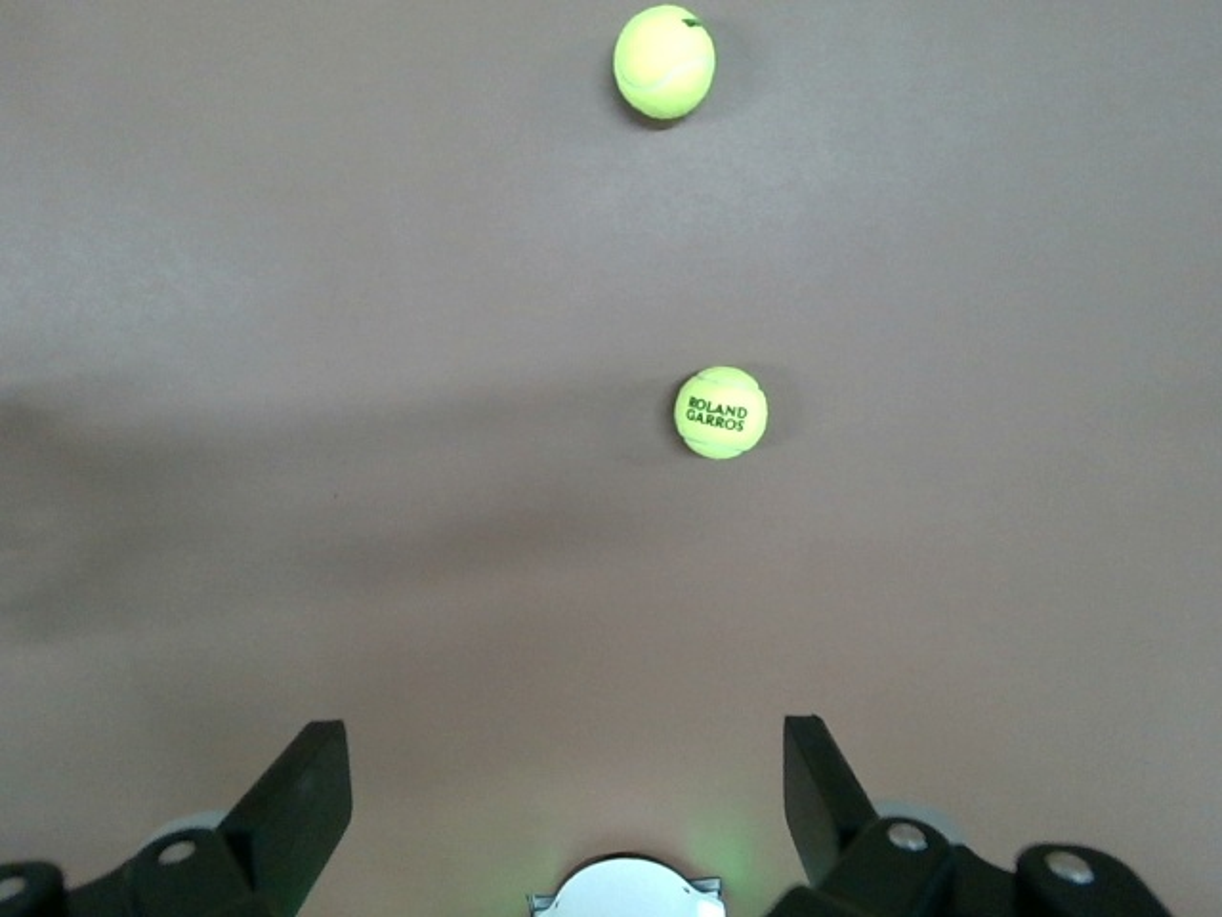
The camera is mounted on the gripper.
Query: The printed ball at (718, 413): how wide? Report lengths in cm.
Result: 6.9 centimetres.
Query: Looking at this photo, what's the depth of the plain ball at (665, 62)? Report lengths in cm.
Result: 47.7 centimetres.
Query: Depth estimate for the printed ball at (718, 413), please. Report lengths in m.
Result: 0.528 metres.
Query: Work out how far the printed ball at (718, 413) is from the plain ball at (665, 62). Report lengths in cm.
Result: 23.5 centimetres.
